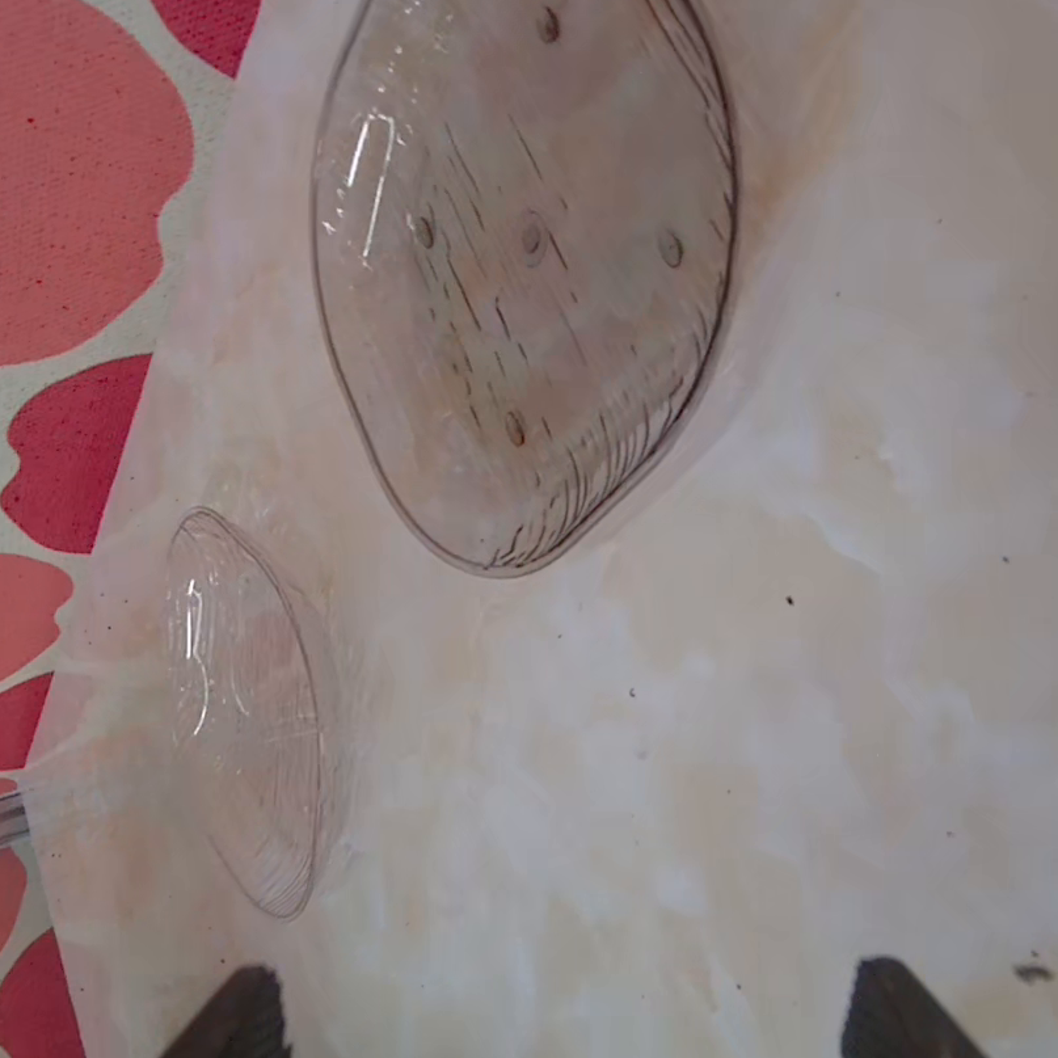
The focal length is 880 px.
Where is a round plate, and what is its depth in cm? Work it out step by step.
Pixel: (247, 704)
Edges: (227, 522), (266, 912)
Size in the image = sqrt((266 - 227)**2 + (912 - 522)**2) = 392 px
Physical size ~ 17.0 cm
Depth = focal length * physical size / size in the image = 880 * 17.0 / 392 = 38.2 cm
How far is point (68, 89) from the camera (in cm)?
33.3
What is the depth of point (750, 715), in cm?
19.0
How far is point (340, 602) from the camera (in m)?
0.317
